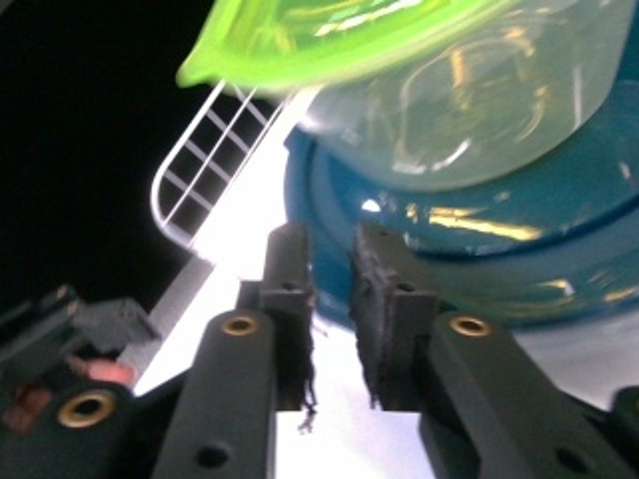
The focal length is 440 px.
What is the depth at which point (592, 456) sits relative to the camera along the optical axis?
5.0 centimetres

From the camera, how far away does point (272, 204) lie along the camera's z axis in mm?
287

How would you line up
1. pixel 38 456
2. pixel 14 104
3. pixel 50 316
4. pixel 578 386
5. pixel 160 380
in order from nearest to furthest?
pixel 38 456 → pixel 50 316 → pixel 578 386 → pixel 160 380 → pixel 14 104

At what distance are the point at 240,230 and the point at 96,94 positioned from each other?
3.028 feet

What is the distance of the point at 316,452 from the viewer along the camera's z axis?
388 millimetres

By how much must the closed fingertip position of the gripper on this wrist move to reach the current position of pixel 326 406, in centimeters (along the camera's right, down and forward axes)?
(0.6, 14.8, 29.1)

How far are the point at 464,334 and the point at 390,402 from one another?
23mm

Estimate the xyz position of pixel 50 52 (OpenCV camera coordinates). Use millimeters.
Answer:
(-595, -414, 913)

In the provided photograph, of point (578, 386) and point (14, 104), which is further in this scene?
point (14, 104)

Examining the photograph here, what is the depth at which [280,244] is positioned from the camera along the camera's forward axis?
0.323 feet

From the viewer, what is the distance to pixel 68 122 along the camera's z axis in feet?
3.137

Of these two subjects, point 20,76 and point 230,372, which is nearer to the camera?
point 230,372

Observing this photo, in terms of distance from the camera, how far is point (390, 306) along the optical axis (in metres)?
0.079

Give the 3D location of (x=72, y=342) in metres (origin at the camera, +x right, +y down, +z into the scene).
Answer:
(-0.122, 0.051, 0.205)

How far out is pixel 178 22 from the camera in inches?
44.17

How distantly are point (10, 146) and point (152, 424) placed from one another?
3.490ft

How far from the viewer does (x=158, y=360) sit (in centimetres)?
55.5

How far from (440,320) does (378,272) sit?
1.6cm

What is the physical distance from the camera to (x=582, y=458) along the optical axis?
0.050 metres

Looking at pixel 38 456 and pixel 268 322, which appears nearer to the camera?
pixel 38 456

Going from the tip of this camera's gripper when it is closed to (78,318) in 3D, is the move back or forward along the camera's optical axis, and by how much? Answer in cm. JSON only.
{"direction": "forward", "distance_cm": 9.3}

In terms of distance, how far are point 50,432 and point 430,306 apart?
6.1 cm

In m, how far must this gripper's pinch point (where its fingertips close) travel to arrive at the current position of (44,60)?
1.075

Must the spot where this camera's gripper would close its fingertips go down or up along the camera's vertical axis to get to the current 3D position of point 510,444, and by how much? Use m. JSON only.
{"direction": "down", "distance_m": 0.017}

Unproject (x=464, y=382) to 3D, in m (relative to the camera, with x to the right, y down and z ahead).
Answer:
(0.021, 0.021, 0.064)

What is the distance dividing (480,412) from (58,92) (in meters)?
1.127

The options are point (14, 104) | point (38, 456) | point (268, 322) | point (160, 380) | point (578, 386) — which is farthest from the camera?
point (14, 104)
